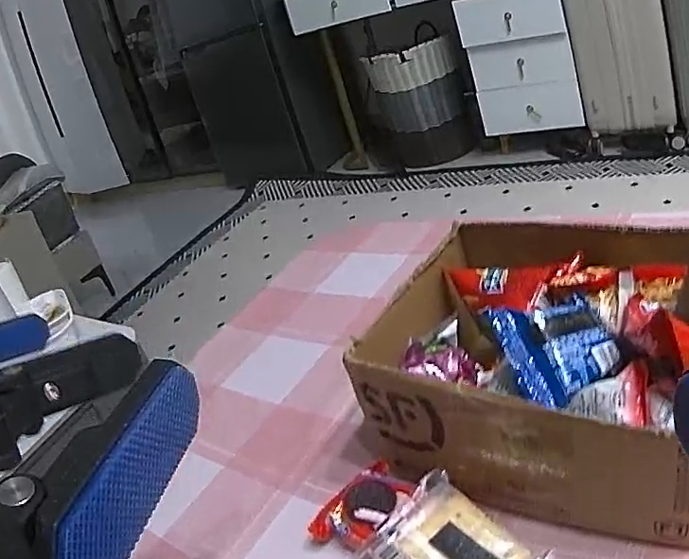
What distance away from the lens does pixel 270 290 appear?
683 millimetres

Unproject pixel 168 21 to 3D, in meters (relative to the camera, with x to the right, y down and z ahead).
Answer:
(-0.878, -1.192, 2.493)

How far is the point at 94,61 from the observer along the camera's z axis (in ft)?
9.990

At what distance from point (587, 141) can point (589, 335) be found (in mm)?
1772

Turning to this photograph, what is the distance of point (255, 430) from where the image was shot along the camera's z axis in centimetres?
47.5

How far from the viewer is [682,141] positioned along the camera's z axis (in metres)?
1.650

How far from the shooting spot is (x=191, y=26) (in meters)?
2.422

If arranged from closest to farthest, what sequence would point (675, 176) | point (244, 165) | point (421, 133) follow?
point (675, 176)
point (421, 133)
point (244, 165)

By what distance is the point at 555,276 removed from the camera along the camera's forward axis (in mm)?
367

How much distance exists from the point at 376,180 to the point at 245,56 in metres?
0.799

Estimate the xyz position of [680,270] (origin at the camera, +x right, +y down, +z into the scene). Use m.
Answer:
(0.197, -0.001, 0.303)

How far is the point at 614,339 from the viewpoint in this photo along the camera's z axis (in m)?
0.313

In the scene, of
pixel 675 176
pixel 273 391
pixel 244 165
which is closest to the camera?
pixel 273 391

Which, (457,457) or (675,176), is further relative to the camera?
(675,176)

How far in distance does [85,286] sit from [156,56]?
1390mm

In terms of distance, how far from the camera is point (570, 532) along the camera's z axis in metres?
0.297

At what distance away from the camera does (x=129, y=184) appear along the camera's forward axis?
3.539m

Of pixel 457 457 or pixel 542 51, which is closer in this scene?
pixel 457 457

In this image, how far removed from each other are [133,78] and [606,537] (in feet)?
10.661

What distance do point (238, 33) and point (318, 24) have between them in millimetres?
427

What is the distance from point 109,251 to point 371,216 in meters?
1.428

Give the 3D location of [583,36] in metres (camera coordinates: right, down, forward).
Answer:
(0.764, -0.784, 1.648)

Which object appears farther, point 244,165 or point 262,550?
point 244,165
